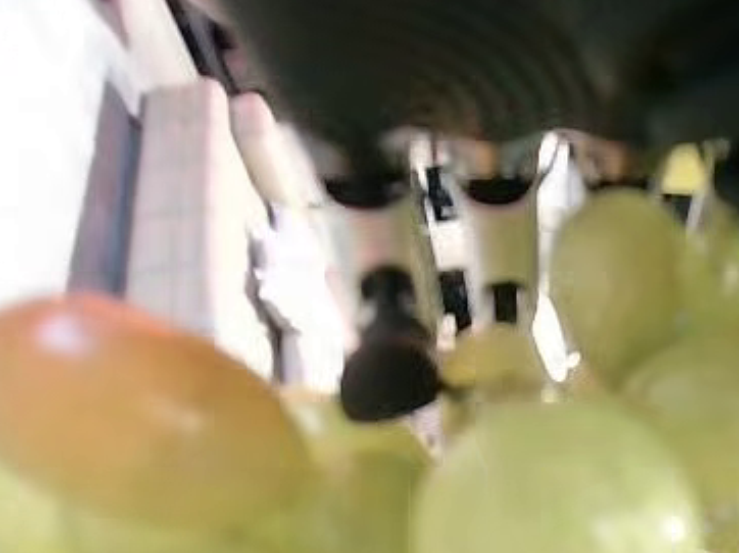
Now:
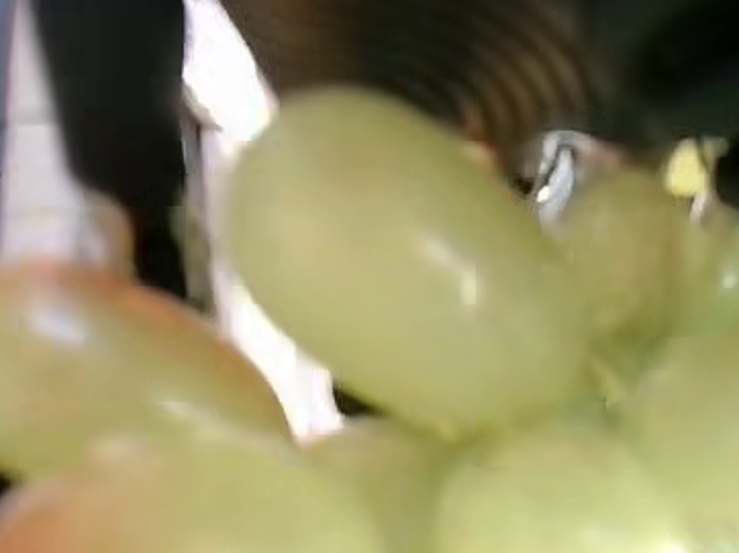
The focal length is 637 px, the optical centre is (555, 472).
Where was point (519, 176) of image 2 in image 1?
on the gripper
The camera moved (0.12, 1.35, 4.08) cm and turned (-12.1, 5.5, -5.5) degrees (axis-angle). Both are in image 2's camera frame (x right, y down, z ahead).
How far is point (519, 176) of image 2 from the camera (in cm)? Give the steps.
Match in image 1: it moves with the camera, so can't triangulate
Depth ≈ 7.9 cm
